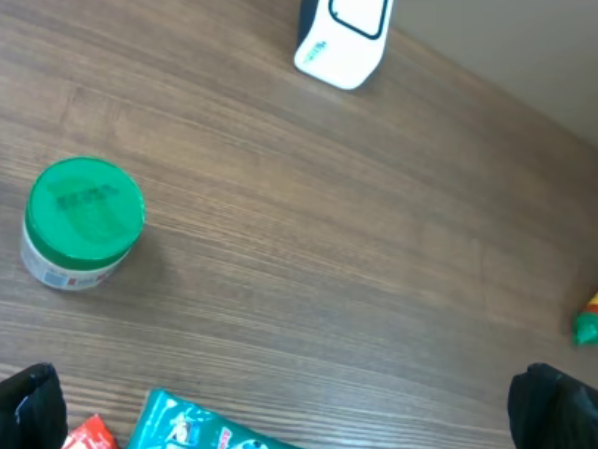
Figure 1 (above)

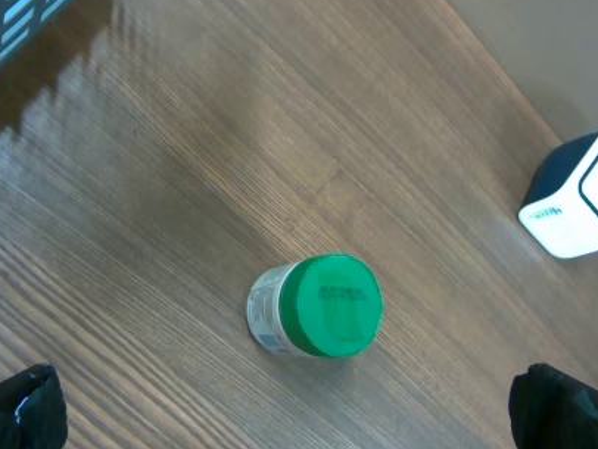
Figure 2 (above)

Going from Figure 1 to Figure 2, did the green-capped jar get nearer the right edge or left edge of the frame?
right edge
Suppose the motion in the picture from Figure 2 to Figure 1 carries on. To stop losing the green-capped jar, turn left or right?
left
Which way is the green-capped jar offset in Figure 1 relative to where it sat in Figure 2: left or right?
left
